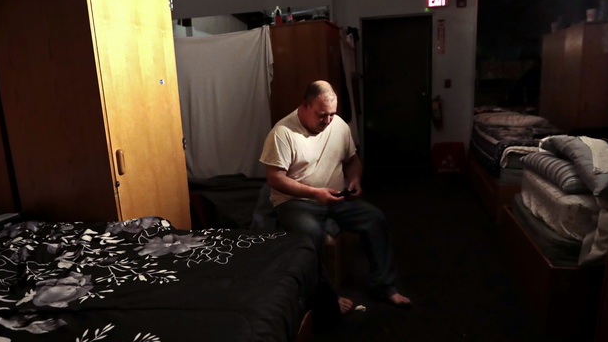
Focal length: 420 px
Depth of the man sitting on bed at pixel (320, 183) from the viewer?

about 271.2 cm

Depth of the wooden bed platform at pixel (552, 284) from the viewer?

about 224.1 cm

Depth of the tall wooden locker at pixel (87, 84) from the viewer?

about 208.2 cm

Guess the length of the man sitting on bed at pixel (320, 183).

about 136.3 cm

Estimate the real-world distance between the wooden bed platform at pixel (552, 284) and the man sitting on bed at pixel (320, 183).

about 141.4 cm

